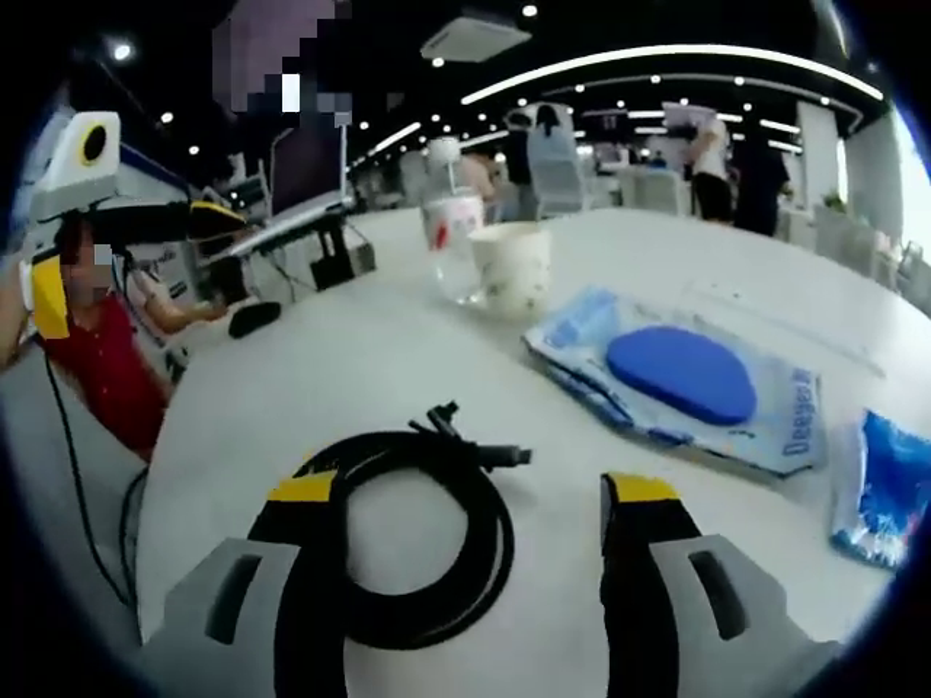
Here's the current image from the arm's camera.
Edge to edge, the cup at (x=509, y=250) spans 5.9 cm.
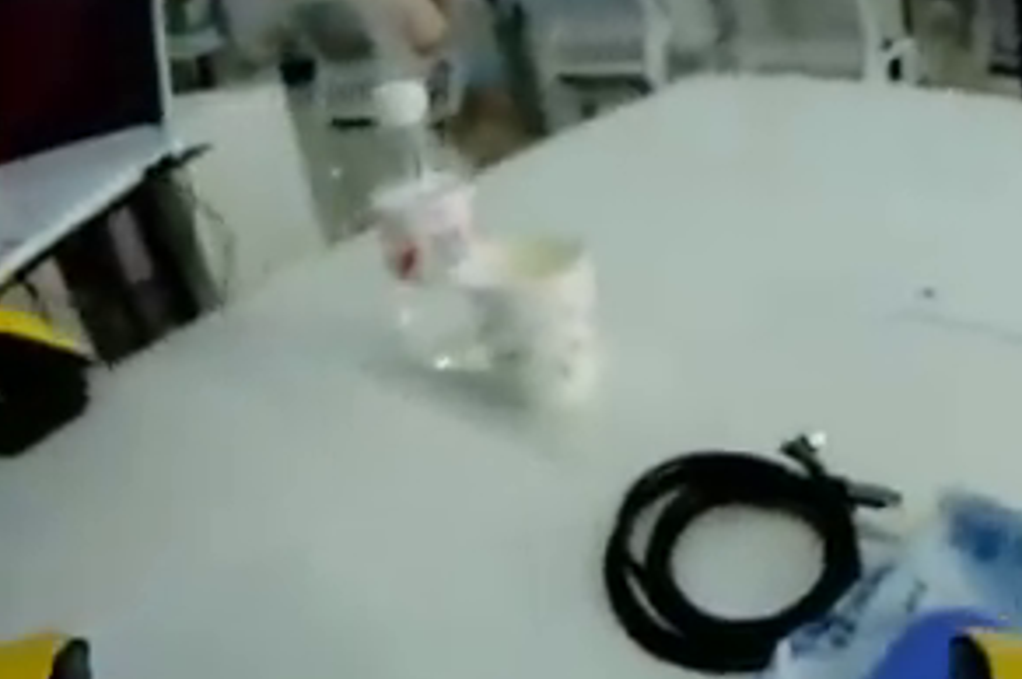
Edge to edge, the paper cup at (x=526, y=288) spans 6.1 cm.
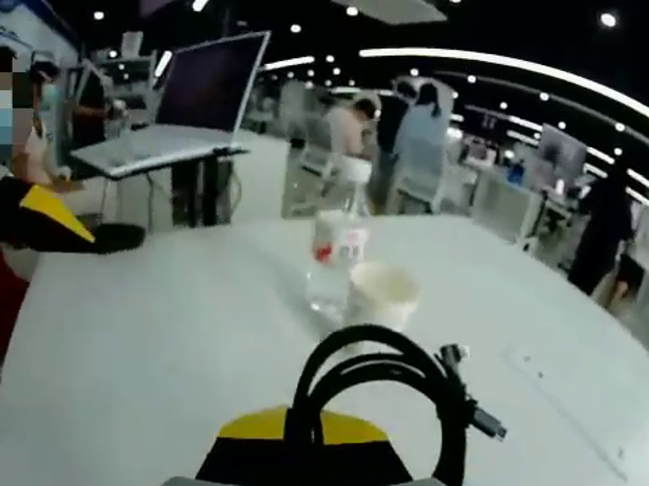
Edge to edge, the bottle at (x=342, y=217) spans 5.4 cm.
